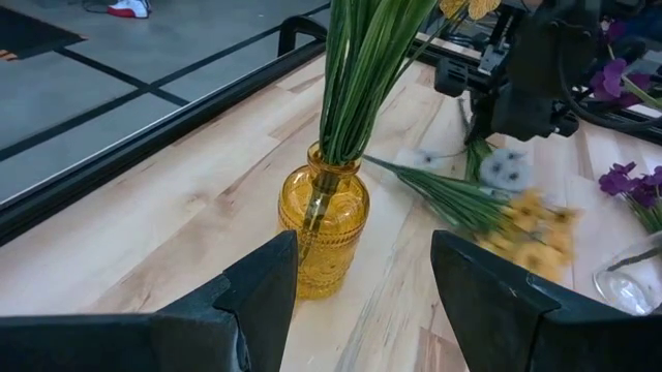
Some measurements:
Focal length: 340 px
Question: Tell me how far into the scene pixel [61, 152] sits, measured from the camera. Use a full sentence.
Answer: The estimated depth of pixel [61, 152] from the camera is 1.482 m.

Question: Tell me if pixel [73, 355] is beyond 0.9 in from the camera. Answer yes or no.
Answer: Yes.

